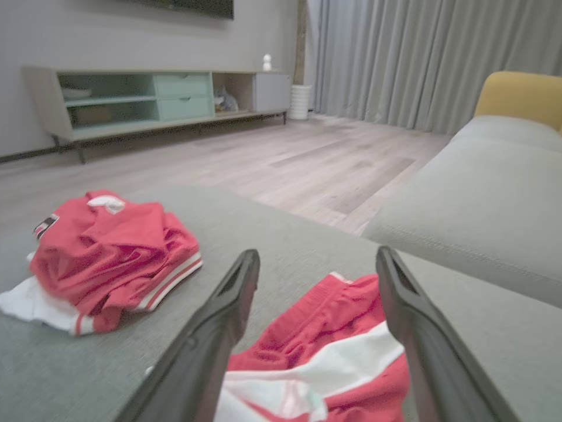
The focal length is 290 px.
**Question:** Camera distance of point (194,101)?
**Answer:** Point (194,101) sits about 223.9 cm away.

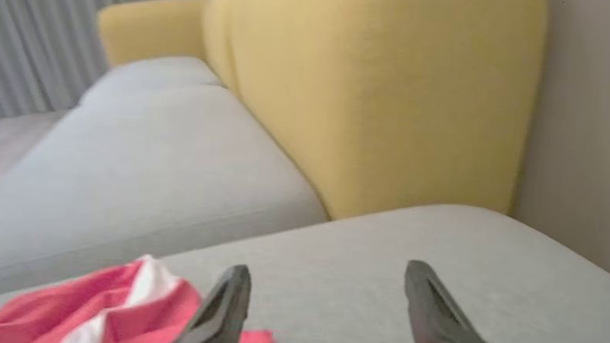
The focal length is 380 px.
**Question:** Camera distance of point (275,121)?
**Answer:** Point (275,121) sits about 93.0 cm away.

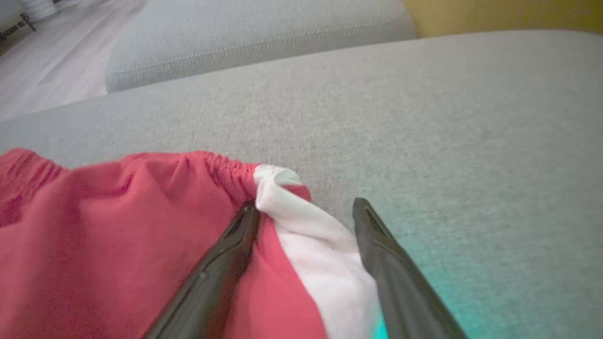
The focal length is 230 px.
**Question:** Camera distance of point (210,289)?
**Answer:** Point (210,289) sits about 6.7 cm away.

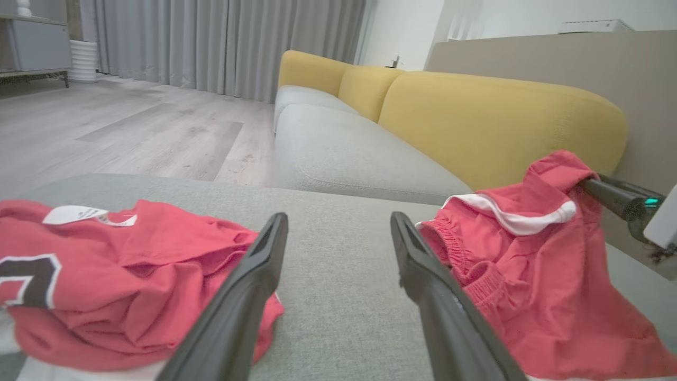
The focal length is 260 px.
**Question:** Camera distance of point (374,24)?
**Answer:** Point (374,24) sits about 276.0 cm away.

